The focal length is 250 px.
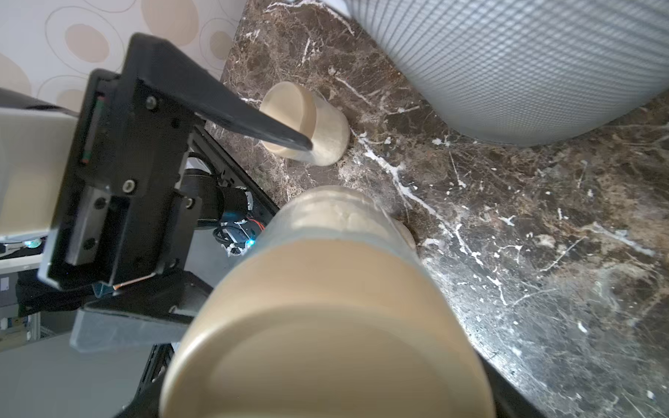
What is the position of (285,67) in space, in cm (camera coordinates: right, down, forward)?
(-9.0, -24.2, 45.0)

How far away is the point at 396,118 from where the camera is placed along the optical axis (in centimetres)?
33.5

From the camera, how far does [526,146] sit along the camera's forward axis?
0.26 m

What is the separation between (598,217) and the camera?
232mm

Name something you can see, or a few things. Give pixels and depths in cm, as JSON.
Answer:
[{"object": "marble", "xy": [474, 254], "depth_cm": 28.5}]

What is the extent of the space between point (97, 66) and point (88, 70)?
0.02 m

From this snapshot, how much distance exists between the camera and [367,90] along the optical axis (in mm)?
359

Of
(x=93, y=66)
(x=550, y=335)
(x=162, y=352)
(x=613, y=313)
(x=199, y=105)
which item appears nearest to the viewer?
(x=199, y=105)

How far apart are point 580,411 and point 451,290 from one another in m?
0.14

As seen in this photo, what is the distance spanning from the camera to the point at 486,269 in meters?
0.28

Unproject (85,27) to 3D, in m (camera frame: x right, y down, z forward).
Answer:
(-0.443, -0.301, 0.426)

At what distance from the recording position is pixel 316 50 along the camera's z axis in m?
0.41

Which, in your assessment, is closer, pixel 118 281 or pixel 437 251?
pixel 118 281

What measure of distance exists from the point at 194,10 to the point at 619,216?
743 mm

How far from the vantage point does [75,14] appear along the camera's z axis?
1.345 ft

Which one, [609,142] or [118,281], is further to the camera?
[609,142]

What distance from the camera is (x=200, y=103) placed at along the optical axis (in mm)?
116

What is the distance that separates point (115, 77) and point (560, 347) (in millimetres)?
389
